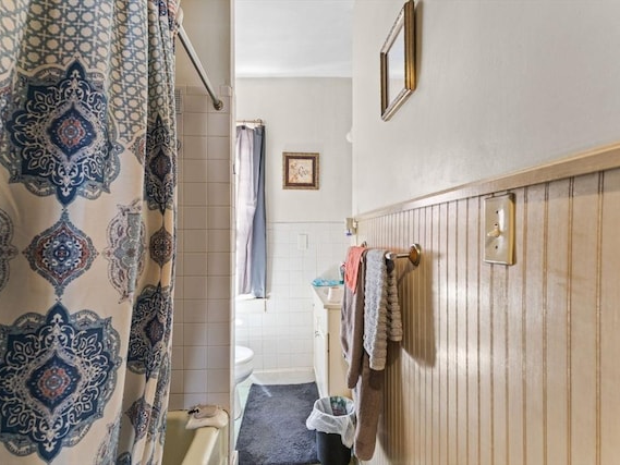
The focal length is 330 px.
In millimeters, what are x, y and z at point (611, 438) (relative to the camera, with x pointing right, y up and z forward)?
(375, -256, 420)

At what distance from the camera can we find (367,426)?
1295 mm

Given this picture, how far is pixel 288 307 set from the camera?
300 centimetres

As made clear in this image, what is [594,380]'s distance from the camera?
1.46 ft

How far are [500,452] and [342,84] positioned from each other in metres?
3.01

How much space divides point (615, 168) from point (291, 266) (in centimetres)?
268

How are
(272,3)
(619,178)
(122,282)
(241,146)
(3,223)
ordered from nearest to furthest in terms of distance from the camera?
(619,178) < (3,223) < (122,282) < (272,3) < (241,146)

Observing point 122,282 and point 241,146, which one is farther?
point 241,146

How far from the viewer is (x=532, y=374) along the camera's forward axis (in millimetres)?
557

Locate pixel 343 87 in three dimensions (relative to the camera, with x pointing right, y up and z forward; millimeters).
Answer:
(309, 1331, 3068)

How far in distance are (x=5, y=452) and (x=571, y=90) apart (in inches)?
38.6

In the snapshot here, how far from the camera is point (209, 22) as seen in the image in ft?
4.65

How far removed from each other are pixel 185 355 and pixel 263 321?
5.36 feet

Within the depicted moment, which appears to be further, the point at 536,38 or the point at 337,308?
the point at 337,308

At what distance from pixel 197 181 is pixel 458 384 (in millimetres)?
1173

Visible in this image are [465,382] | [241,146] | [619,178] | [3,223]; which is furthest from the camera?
[241,146]

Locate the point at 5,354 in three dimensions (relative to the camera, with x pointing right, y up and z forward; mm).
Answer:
(-448, -180, 487)

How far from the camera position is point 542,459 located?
1.75ft

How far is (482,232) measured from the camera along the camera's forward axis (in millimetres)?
697

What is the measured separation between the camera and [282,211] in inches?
119

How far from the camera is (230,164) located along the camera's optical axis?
1.41 metres

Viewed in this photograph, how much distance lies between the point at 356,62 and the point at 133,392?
1967 mm

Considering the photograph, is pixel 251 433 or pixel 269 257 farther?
pixel 269 257
